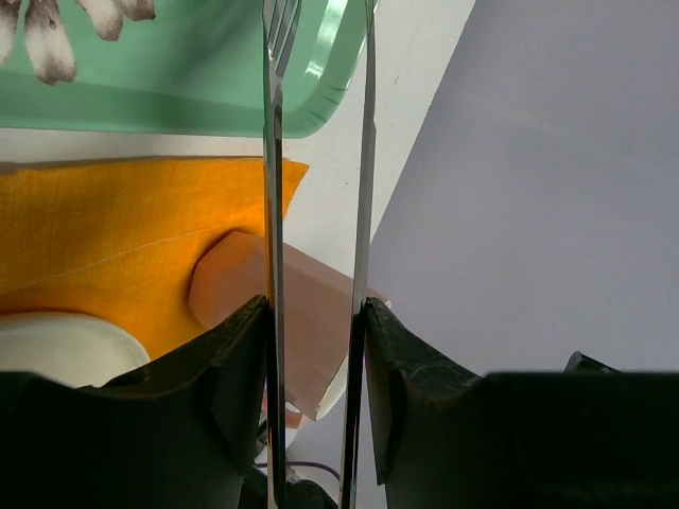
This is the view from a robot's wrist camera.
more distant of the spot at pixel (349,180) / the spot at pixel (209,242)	the spot at pixel (349,180)
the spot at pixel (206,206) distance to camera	23 cm
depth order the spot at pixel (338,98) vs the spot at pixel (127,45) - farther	the spot at pixel (338,98)
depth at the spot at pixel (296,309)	23 cm
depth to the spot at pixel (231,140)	23 cm
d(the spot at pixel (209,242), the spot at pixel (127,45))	13 cm
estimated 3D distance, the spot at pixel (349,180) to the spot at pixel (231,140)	21 cm
